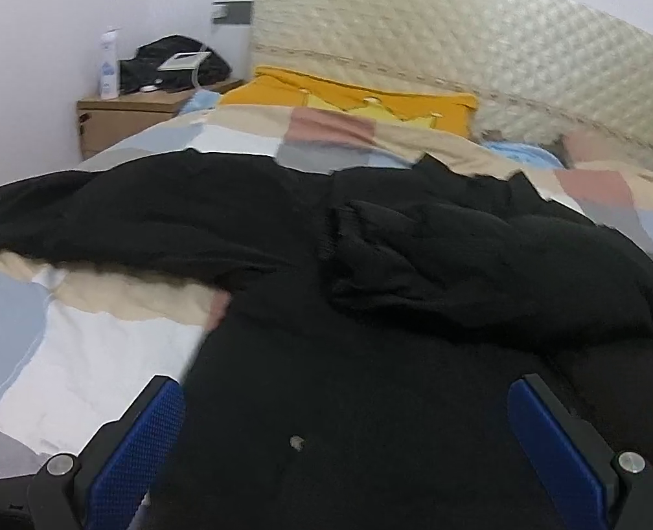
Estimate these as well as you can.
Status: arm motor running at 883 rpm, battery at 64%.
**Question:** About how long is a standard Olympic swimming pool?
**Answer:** 50 metres

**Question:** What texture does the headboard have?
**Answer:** The headboard has a quilted, diamond-like texture.

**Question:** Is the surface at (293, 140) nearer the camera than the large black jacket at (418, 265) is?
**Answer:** No.

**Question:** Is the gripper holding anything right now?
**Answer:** No, its two fingers are open with nothing gripped between them.

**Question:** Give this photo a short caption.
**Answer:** Black garment spread out on a bed

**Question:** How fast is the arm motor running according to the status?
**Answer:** The arm motor is running at 883 rpm.

